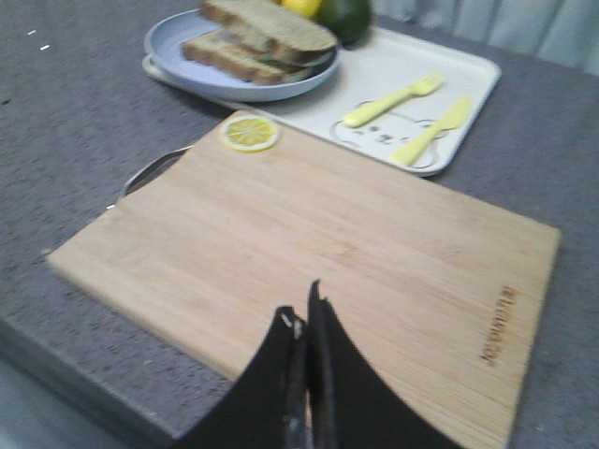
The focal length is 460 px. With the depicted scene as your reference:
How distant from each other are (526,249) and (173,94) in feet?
1.313

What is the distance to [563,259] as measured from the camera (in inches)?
15.17

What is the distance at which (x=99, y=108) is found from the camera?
505 millimetres

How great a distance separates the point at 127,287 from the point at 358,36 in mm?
457

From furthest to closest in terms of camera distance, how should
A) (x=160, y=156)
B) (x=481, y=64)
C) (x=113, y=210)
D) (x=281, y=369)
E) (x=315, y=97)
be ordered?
(x=481, y=64) > (x=315, y=97) > (x=160, y=156) > (x=113, y=210) > (x=281, y=369)

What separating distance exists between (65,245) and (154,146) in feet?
0.495

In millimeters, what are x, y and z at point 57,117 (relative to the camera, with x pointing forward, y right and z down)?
(490, -252, -101)

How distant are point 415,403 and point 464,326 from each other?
68 millimetres

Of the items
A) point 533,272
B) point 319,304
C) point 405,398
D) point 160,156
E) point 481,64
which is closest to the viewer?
point 319,304

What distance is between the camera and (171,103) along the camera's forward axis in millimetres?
520

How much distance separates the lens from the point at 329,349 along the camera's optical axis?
0.092 m

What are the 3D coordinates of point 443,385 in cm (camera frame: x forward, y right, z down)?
(28.4, 9.0, 10.6)

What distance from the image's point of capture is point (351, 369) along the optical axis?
8.4cm

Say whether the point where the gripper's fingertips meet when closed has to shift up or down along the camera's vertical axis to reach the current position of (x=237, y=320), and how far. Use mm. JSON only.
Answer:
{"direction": "down", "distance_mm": 40}

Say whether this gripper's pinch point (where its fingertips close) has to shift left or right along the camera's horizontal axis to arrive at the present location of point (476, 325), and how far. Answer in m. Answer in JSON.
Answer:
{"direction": "right", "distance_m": 0.119}

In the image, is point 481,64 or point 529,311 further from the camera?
point 481,64

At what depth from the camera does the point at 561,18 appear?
0.606m

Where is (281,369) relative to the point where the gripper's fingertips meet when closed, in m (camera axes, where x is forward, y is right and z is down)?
(-0.032, -0.006, -0.003)

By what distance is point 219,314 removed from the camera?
31.3 centimetres

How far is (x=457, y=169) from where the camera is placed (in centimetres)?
46.3

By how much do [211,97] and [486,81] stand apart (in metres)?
0.340

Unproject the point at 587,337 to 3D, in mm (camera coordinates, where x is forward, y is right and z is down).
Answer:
(333, 208, 88)

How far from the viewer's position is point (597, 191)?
45.3 cm

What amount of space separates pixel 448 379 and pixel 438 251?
106 millimetres

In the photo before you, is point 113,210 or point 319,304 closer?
point 319,304

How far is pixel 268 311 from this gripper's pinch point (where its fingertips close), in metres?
0.204

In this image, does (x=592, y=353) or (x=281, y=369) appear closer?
(x=281, y=369)
